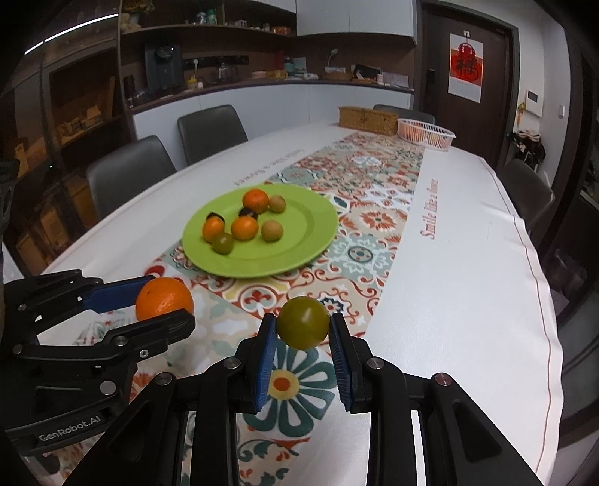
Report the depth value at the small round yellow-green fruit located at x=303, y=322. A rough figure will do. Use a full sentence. The small round yellow-green fruit located at x=303, y=322 appears at a camera distance of 108 millimetres.
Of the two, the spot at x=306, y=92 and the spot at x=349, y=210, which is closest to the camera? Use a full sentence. Of the spot at x=349, y=210 and the spot at x=306, y=92, the one nearer the lens is the spot at x=349, y=210.
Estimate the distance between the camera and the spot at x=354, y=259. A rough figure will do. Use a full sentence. In this image, the depth of the spot at x=354, y=259 is roughly 279 millimetres.
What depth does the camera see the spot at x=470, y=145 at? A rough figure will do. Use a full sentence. In camera coordinates, the spot at x=470, y=145 has a depth of 1594 millimetres.
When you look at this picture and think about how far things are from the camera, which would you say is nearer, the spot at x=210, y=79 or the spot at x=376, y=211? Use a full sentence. For the spot at x=210, y=79 versus the spot at x=376, y=211, closer to the camera is the spot at x=376, y=211.
